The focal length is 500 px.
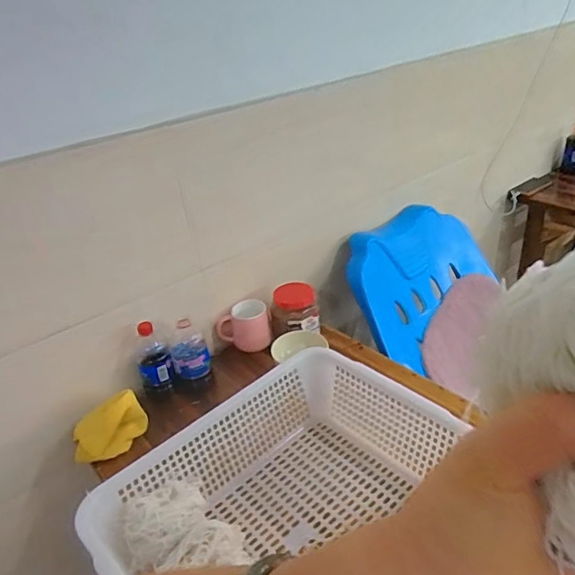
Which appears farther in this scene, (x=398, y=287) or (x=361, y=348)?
(x=398, y=287)

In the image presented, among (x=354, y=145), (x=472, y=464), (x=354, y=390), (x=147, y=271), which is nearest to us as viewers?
(x=472, y=464)

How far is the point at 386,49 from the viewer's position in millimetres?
1442

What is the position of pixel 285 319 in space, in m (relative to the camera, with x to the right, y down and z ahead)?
(-0.003, 0.071, 1.092)

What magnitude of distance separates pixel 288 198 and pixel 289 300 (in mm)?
269

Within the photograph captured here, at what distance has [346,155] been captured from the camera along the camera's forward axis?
125.9 centimetres

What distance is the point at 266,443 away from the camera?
2.846 ft

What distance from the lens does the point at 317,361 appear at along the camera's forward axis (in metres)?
0.876

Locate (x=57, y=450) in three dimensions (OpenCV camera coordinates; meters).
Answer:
(-0.457, 0.324, 0.985)

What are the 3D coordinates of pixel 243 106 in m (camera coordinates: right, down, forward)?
(-0.089, -0.368, 1.007)

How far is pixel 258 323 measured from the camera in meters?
1.106

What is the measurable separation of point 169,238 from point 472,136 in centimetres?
102.4

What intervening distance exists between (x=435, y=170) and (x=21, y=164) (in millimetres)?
1157

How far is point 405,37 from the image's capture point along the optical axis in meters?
1.426

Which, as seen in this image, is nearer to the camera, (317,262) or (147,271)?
(147,271)

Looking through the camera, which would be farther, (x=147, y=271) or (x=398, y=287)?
(x=398, y=287)

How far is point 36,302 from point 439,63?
1.108 metres

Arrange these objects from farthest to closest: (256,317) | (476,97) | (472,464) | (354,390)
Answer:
(476,97) → (256,317) → (354,390) → (472,464)

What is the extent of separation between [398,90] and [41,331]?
3.238 ft

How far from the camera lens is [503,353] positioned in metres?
0.187

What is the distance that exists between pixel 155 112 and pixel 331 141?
482 millimetres

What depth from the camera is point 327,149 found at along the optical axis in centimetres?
121.7

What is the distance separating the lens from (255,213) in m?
1.156
